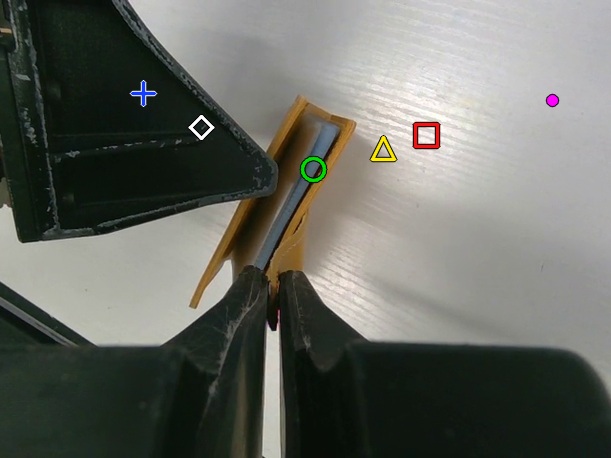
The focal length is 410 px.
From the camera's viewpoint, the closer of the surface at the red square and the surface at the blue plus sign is the surface at the blue plus sign.
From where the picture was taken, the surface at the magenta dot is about 20.2 cm away.
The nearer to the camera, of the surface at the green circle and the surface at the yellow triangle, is the surface at the green circle.
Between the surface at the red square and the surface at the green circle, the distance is 8.1 cm.
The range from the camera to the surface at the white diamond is 13.4 cm.
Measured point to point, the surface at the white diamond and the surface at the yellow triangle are 12.1 cm apart.
